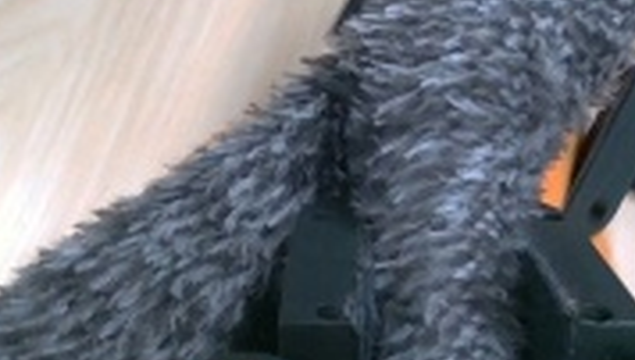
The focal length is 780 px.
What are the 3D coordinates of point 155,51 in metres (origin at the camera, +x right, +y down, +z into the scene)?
(-0.056, -0.045, 0.276)

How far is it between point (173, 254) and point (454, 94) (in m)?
0.040

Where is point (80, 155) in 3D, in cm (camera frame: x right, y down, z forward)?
(-7.4, -0.8, 24.7)

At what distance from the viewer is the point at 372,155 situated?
9.8 cm

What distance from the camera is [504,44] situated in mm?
102

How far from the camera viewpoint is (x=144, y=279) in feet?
0.306

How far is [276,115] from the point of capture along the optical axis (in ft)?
0.353

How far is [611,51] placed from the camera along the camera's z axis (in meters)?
0.108

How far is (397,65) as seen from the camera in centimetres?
10.3

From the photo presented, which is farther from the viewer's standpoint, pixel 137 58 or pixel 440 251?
pixel 137 58

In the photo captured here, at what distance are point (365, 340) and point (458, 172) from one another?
0.024 meters

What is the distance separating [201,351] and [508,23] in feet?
0.194

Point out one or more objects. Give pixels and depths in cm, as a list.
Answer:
- grey fuzzy cloth (140, 315): 9.2 cm

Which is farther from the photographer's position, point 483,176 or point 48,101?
point 48,101

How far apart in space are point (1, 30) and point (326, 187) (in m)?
0.205

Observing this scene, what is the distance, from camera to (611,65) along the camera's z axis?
0.355 feet

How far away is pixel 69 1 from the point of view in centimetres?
28.4
